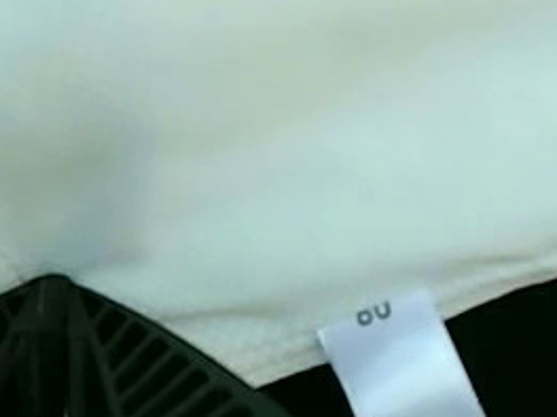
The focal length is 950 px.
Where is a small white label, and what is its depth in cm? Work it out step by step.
Position in the image: (399, 365)
Endpoints: (348, 401), (456, 352)
Size in the image = √((456 − 348)² + (401 − 352)²) = 119 px
Real size ≈ 1.8 cm
Depth = focal length × real size / size in the image = 950 × 1.8 / 119 = 14.4 cm
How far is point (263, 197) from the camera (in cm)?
14.3
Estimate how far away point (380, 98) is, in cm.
14.5
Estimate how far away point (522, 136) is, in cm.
14.5
